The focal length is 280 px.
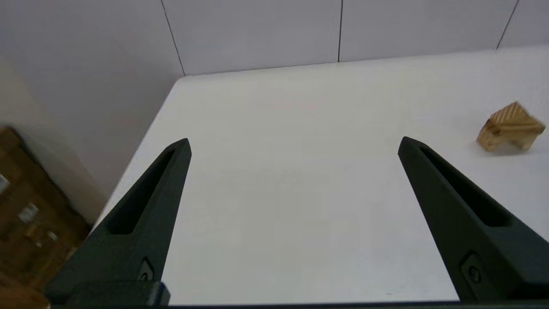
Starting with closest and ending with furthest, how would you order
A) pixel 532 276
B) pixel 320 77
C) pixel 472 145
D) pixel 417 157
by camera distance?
pixel 532 276 → pixel 417 157 → pixel 472 145 → pixel 320 77

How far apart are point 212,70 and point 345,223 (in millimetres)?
545

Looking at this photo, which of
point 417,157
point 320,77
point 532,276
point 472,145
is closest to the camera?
point 532,276

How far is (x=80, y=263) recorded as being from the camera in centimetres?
6.6

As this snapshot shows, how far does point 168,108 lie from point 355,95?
39.2 cm

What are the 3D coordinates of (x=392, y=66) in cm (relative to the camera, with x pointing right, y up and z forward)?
(27.3, 22.0, 66.3)

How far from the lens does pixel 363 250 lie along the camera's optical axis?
307mm

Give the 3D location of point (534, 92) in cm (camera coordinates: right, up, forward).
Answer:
(49.8, 12.8, 53.3)

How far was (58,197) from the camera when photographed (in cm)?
104.6

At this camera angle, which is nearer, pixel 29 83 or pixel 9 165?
pixel 29 83

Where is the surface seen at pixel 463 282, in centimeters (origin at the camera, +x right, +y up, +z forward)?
(5.5, -3.7, 8.2)

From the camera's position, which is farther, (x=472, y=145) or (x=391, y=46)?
(x=391, y=46)

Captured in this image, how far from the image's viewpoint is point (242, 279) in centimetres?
29.2

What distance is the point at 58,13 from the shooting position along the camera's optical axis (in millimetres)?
609

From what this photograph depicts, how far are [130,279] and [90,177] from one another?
3.630 ft

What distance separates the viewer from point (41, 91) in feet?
2.420

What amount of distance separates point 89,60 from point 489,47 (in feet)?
3.300

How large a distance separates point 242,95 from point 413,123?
0.345 metres

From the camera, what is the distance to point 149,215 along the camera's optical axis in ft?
0.263

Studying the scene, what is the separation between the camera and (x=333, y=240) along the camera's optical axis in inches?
12.57

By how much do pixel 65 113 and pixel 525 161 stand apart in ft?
3.432

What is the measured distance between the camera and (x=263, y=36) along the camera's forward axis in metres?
0.658

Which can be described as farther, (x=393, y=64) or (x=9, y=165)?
(x=9, y=165)
